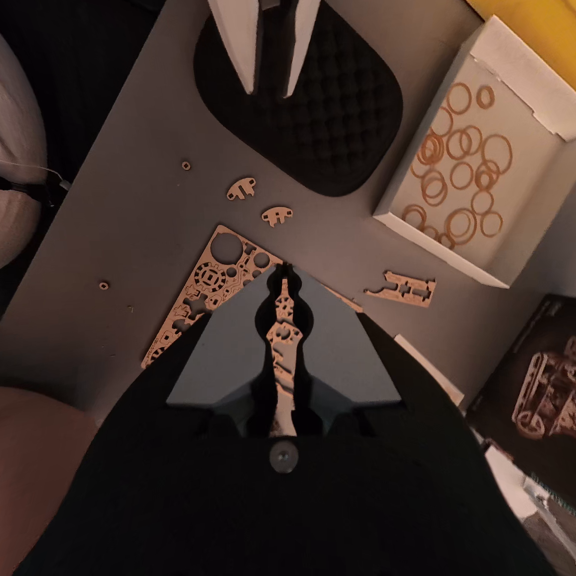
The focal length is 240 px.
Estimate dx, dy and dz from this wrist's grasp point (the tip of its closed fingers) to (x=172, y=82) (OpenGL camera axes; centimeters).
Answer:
(-9.8, 16.4, -5.6)

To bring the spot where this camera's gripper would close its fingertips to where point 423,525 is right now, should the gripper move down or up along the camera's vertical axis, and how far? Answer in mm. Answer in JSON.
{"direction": "down", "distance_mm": 54}

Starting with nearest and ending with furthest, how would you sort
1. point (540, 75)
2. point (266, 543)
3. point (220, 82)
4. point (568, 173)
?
point (266, 543) < point (220, 82) < point (540, 75) < point (568, 173)

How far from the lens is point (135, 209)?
22.3 centimetres

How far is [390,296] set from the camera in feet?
0.911

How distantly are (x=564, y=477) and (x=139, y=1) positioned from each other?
0.667 m

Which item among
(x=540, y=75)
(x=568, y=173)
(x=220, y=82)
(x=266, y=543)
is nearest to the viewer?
(x=266, y=543)

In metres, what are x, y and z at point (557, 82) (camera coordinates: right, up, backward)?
(0.256, 0.196, -0.229)

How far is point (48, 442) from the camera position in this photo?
0.196 metres

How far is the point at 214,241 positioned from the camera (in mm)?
239

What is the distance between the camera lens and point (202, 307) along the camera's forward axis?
248mm

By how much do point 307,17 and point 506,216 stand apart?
0.304 m

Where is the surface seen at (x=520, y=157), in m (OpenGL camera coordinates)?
(0.262, 0.147, -0.271)

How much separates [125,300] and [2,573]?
0.587ft

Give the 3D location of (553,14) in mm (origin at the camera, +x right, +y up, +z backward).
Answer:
(227, 234, -207)

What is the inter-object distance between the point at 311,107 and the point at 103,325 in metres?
0.282

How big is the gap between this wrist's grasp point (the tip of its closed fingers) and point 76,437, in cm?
24.4

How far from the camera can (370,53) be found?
0.213 metres

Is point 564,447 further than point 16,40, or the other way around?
point 16,40

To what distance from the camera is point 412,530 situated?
0.134ft

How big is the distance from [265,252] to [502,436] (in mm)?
346

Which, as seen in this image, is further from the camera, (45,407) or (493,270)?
(493,270)

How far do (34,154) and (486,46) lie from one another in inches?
18.63

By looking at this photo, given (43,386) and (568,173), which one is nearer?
(43,386)

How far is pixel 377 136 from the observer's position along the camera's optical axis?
0.227m

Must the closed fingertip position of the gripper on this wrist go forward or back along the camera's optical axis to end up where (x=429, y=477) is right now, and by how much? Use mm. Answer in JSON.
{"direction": "back", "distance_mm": 106}

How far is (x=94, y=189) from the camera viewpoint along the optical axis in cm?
21.4
